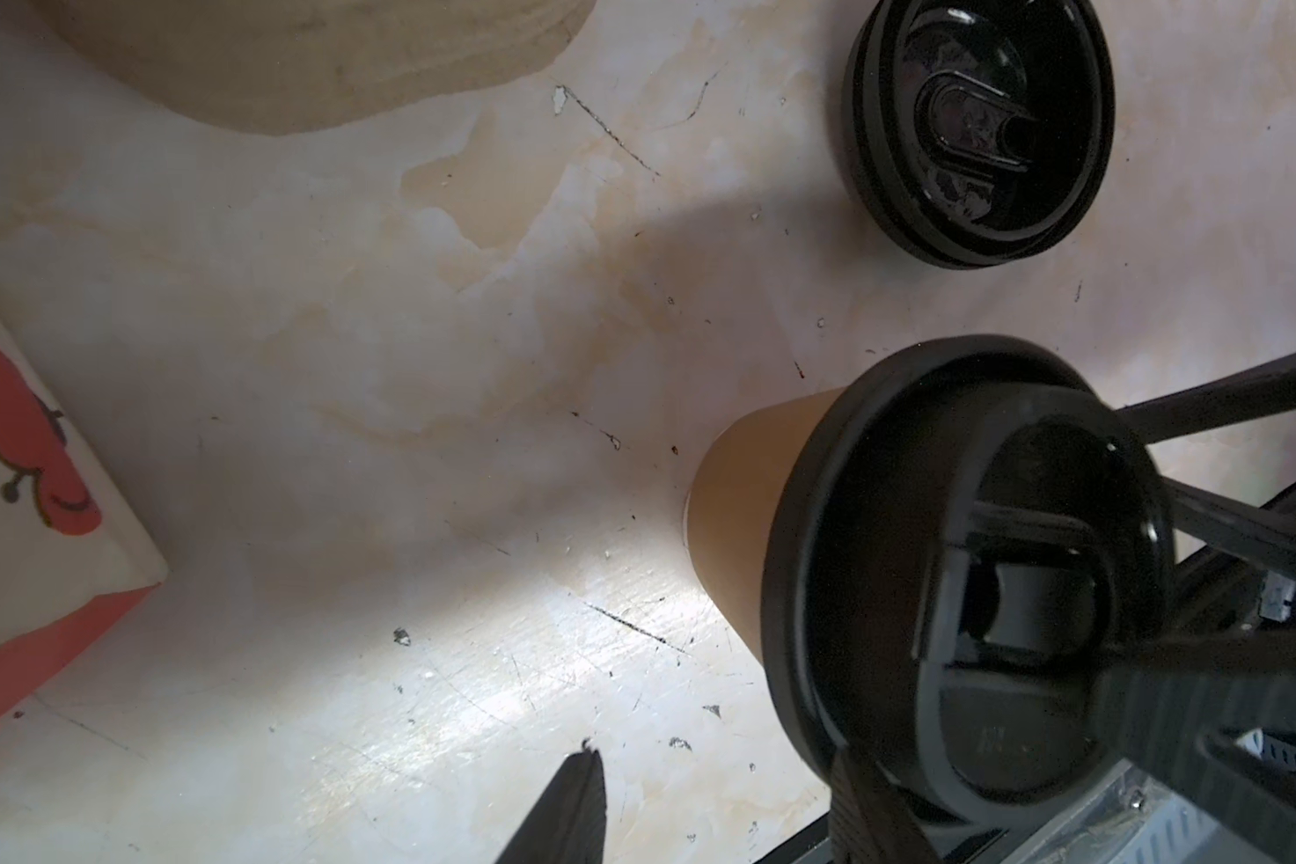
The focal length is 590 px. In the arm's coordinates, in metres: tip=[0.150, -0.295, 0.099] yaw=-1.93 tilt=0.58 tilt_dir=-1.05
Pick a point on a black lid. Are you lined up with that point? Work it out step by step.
Black lid: pixel (981, 75)
Going straight down, the gripper lands at: (596, 623)
Error right in the image ≈ 0.128 m
Error up in the image ≈ 0.168 m
Image right, in the arm's axes = (cos(yaw), sin(yaw)) = (cos(-1.93), sin(-1.93)) = (-0.352, -0.936)
Image up, in the arm's axes = (-sin(yaw), cos(yaw)) = (0.936, -0.352)
Move = error right × image right + error up × image up = 0.128 × (-0.352, -0.936) + 0.168 × (0.936, -0.352) = (0.112, -0.179) m
Goal = tip + move = (0.150, -0.295) + (0.112, -0.179) = (0.262, -0.474) m
Length of the move = √(0.112² + (-0.179)²) = 0.211 m
Lined up (within 0.02 m)? 0.211 ≥ 0.02, so no
